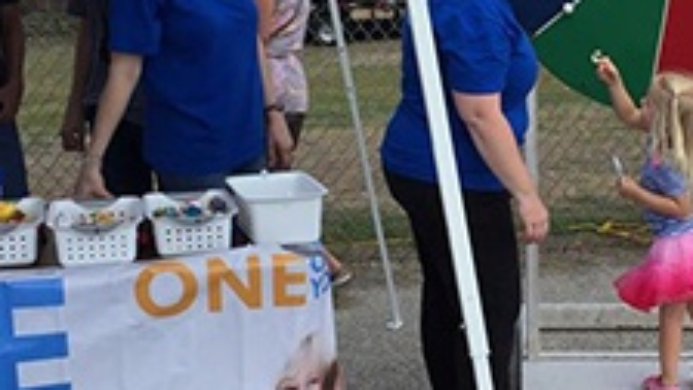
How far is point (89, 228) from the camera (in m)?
2.90
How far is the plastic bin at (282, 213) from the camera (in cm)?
306.1
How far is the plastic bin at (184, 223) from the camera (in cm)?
299.0
